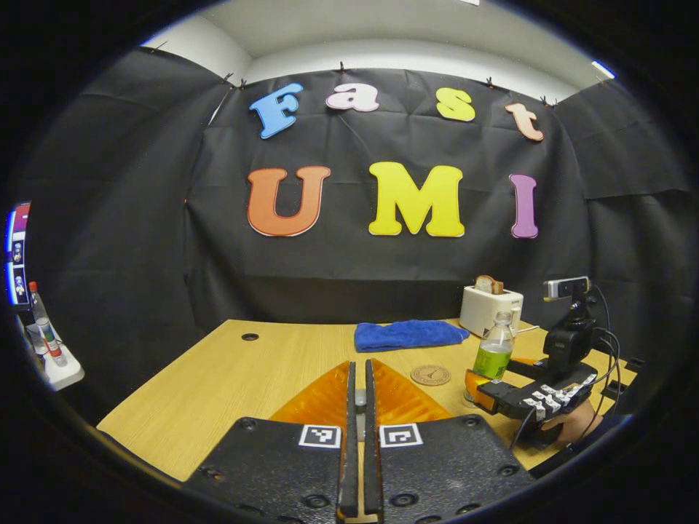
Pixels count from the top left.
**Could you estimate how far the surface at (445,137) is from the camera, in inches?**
About 29.8 in from the camera.

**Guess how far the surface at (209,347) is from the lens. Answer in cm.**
The camera is 50.6 cm from the surface at (209,347).

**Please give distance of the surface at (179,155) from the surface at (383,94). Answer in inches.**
That's roughly 36.0 in.

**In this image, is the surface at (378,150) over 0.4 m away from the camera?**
Yes.

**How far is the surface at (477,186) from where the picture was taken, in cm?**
It's 74.5 cm away.

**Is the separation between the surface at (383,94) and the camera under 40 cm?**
No.

